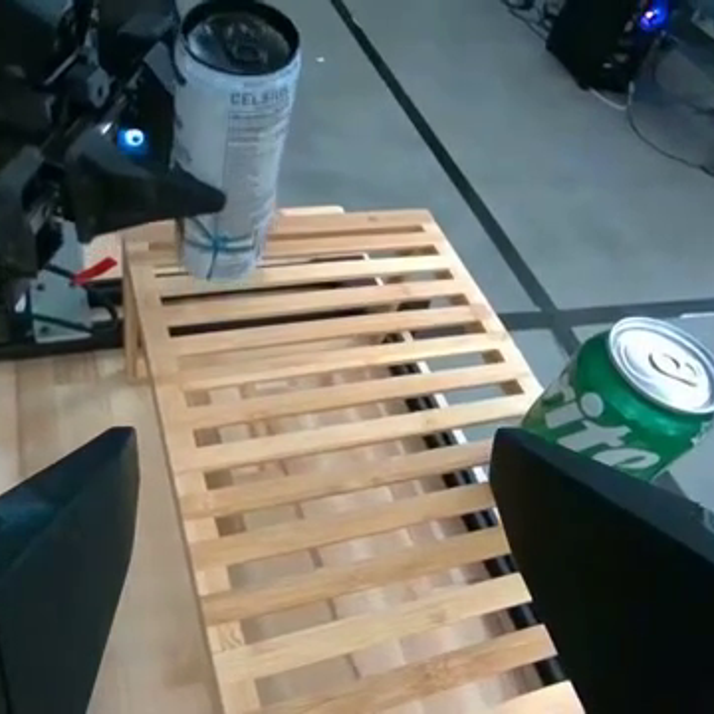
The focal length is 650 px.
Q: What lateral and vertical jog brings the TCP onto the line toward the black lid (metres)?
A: 0.026 meters left and 0.088 meters up to line up with the black lid.
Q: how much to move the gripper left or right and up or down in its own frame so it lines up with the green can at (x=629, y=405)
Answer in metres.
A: The in-plane displacement from the gripper axis to the green can at (x=629, y=405) amounts to 0.144 meters right and 0.064 meters down.
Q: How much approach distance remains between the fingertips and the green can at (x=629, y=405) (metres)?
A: 0.157 meters or so.
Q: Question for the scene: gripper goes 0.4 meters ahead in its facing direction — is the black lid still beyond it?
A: no
